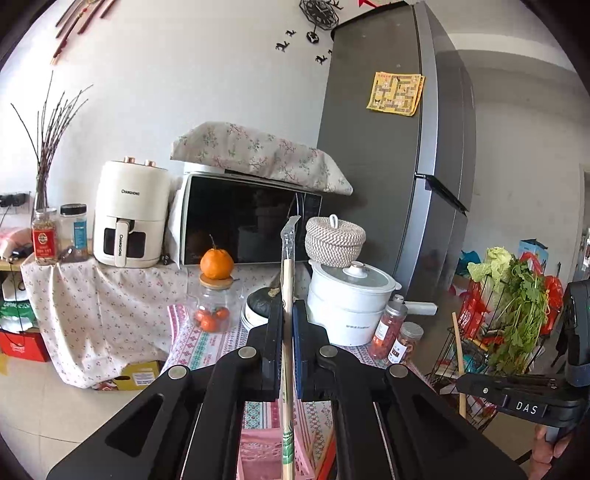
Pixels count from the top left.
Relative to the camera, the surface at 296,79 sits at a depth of 0.927 meters.
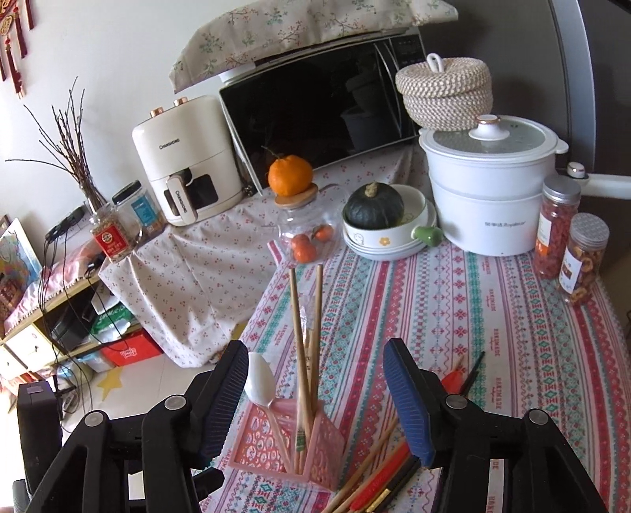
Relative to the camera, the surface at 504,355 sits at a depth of 0.299 meters.
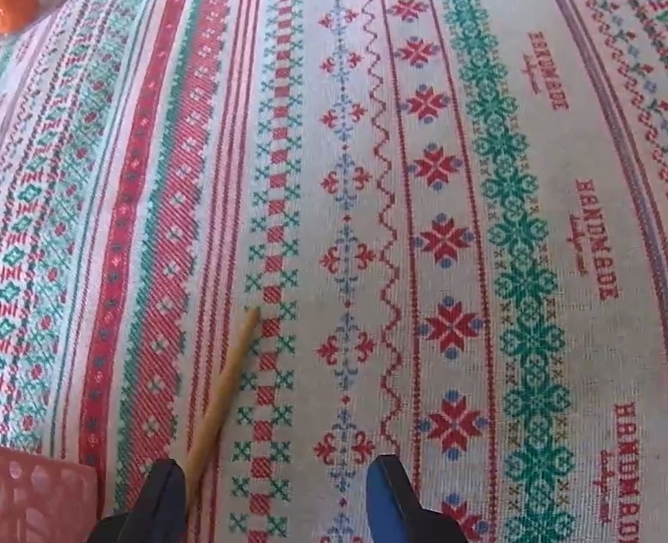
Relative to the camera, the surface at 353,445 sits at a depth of 0.144 meters.
